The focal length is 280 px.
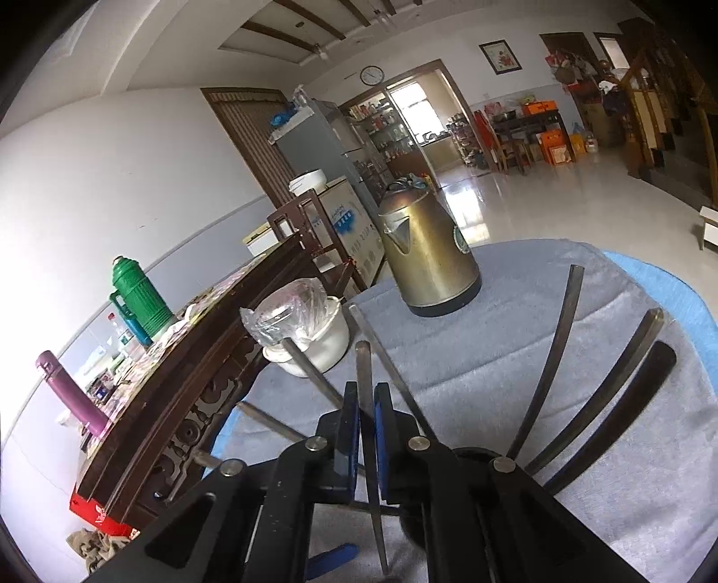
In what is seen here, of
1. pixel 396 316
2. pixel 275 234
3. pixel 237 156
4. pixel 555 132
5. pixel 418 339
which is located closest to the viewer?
pixel 418 339

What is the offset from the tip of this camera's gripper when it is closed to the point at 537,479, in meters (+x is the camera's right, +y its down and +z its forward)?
(0.162, 0.116, 0.057)

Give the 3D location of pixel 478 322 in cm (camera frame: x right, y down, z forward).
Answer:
(17.9, 0.9, 40.7)

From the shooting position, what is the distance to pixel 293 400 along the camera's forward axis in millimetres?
487

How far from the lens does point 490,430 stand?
0.851ft

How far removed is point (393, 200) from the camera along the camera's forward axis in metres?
0.418

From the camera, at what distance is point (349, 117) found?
3359 millimetres

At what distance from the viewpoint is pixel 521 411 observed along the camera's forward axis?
0.838 feet

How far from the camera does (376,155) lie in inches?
134.16

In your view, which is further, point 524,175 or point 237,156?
point 524,175

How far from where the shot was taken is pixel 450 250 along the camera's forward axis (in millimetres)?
423

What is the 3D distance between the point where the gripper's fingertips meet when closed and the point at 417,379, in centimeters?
26.8

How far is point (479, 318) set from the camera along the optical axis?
41.2 cm

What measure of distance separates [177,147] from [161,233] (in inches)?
31.55

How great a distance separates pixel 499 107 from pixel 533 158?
2.930 feet

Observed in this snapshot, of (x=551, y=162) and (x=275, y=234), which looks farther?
(x=551, y=162)

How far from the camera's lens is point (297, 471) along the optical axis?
0.218 feet

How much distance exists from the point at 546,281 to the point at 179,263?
1.815 m

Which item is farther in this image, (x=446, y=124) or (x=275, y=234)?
(x=446, y=124)

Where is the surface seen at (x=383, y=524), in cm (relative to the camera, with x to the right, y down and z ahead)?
(2.1, 21.7, 22.7)

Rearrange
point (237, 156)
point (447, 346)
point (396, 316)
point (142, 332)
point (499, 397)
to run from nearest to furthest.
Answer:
1. point (499, 397)
2. point (447, 346)
3. point (396, 316)
4. point (142, 332)
5. point (237, 156)

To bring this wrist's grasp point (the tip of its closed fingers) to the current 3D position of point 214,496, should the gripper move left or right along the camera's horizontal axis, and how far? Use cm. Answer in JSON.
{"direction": "left", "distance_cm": 4.0}

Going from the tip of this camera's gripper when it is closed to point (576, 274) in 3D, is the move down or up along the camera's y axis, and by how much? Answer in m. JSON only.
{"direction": "up", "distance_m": 0.055}

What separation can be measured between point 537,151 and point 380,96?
2.514m

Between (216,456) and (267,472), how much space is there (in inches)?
20.28

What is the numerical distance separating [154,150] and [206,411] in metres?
1.967

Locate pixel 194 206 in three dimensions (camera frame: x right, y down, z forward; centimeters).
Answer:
(-119.8, -78.2, 159.2)
